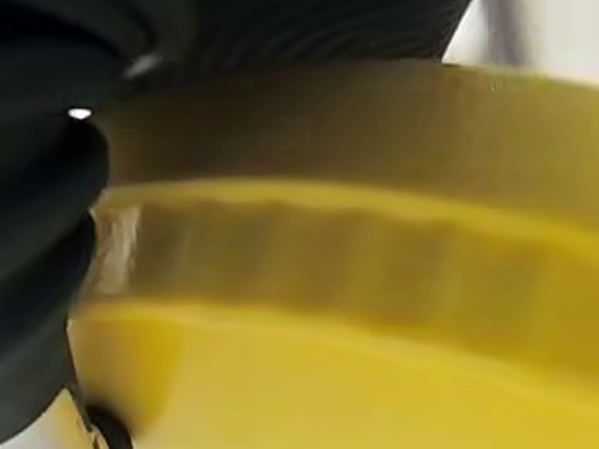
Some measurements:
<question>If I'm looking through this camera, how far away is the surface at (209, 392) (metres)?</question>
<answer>Somewhere near 0.100 m.</answer>
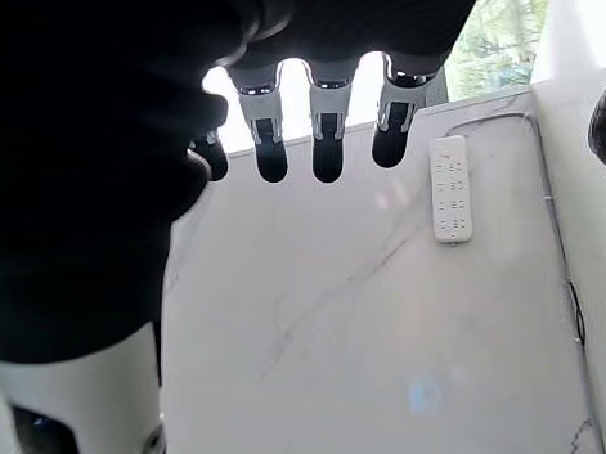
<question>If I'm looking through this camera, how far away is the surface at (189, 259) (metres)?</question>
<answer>Somewhere near 0.758 m.</answer>
